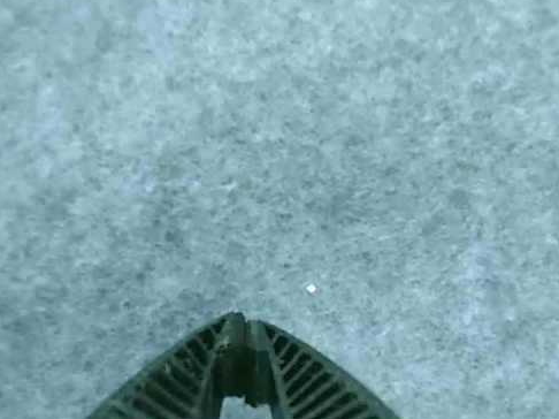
> How far does the camera sit from pixel (122, 28) (cm)? A rough figure will do.
15 centimetres
> Find the distance between pixel (331, 70) and the camera. [cm] A rough figure will do.
14 centimetres
> So how far away from us is pixel (535, 164) in this picture (cm)? A rough figure will do.
14 centimetres
